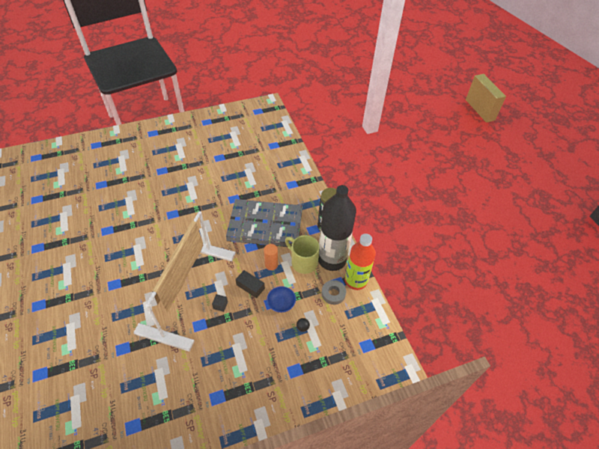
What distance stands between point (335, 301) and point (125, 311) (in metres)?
0.575

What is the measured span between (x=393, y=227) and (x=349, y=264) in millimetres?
1356

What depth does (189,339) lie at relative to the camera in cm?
119.4

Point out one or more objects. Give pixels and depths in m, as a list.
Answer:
- cube [219,302]: 1.239 m
- bottle [336,230]: 1.185 m
- ball [302,325]: 1.202 m

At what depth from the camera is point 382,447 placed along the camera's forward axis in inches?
48.87

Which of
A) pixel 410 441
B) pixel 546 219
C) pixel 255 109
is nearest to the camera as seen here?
pixel 410 441

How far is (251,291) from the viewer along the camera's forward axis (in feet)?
4.164

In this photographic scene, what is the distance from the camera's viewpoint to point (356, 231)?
2515 mm

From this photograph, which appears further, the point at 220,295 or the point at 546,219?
the point at 546,219

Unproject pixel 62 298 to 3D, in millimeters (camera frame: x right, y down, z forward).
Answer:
(-659, 205, 1271)

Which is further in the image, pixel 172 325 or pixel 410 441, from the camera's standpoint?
pixel 410 441

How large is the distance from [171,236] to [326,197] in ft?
1.618

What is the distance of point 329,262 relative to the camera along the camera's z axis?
131.0cm

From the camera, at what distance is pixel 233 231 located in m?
1.392

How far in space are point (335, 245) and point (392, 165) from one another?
1.712 m

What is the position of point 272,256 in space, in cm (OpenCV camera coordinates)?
(-7.5, 8.9, 128.5)

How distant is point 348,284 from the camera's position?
1306mm

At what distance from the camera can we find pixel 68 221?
1.433 metres
